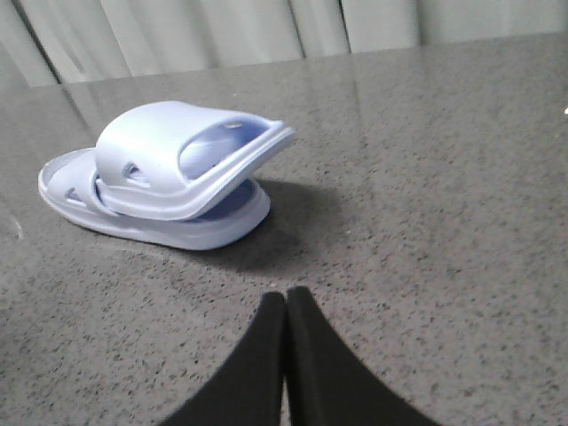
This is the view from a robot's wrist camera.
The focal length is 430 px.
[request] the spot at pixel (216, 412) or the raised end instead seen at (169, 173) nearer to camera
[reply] the spot at pixel (216, 412)
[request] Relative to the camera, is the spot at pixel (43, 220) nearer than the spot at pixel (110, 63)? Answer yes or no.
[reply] yes
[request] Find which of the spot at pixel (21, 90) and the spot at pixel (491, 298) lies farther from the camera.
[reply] the spot at pixel (21, 90)
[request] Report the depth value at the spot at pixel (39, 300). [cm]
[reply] about 31.8 centimetres
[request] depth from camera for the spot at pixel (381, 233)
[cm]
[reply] about 28.4 centimetres
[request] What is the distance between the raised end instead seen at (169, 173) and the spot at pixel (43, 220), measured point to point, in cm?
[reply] about 24.5 centimetres
